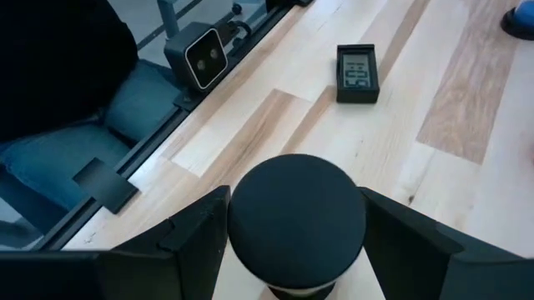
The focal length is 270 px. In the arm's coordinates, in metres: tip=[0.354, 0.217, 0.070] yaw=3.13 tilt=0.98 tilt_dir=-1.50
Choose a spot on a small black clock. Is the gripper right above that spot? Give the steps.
Small black clock: at (358, 72)
Going straight down, the gripper lands at: (293, 196)
Offset right in the image: about 0.063 m
Offset up in the image: about 0.150 m
Image right, in the arm's axes = (cos(yaw), sin(yaw)) = (cos(3.13), sin(3.13)) = (-1.000, 0.012)
Image up, in the arm's axes = (-sin(yaw), cos(yaw)) = (-0.012, -1.000)
Move = offset right * image right + offset up * image up = 0.063 * (-1.000, 0.012) + 0.150 * (-0.012, -1.000) = (-0.065, -0.149) m
Target = tip + move = (0.354, 0.217) + (-0.065, -0.149) = (0.289, 0.068) m
Distance to move = sqrt((-0.065)^2 + (-0.149)^2) = 0.163 m
Lined up (within 0.02 m)? 0.163 >= 0.02, so no
